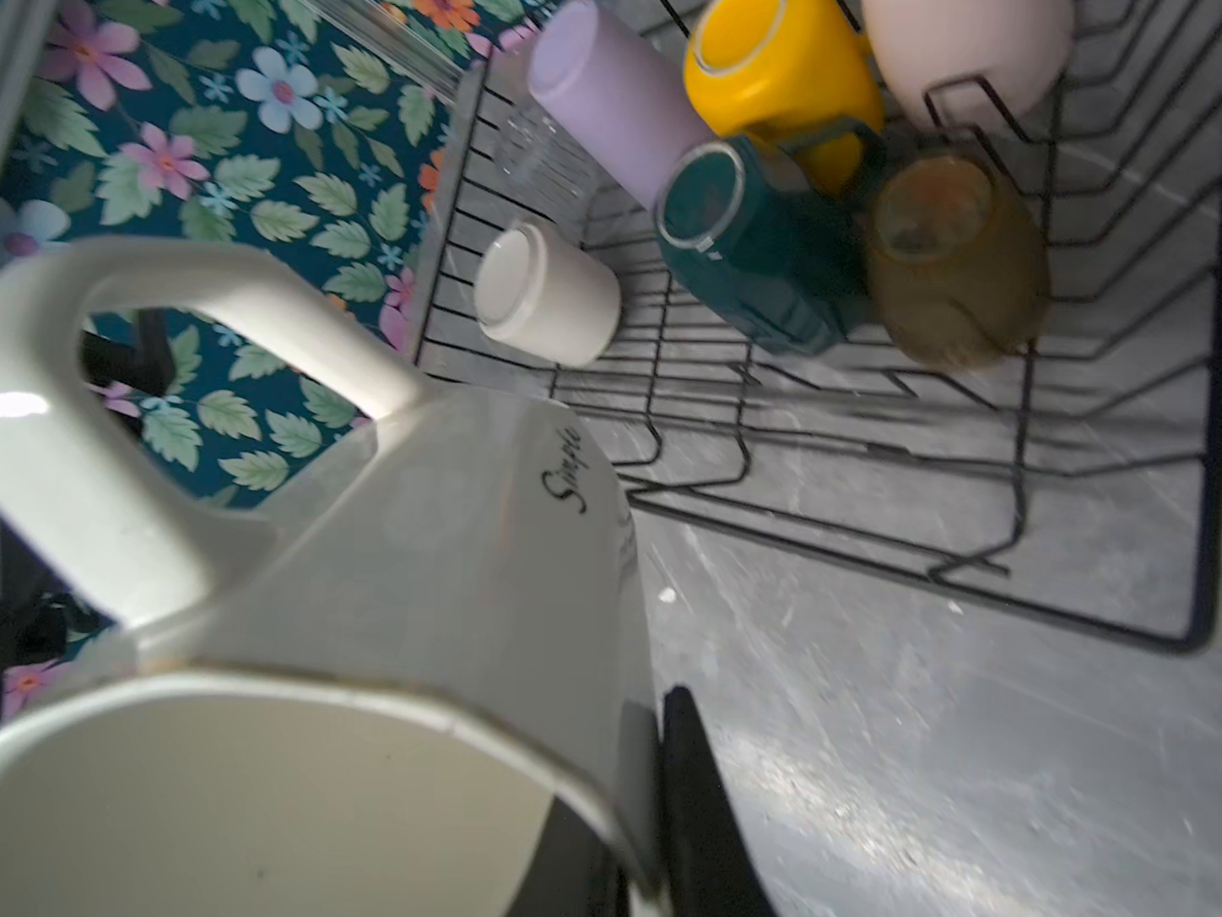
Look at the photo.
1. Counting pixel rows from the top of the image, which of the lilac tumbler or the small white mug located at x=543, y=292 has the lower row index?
the lilac tumbler
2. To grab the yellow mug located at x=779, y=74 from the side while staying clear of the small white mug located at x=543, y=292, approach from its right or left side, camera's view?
right
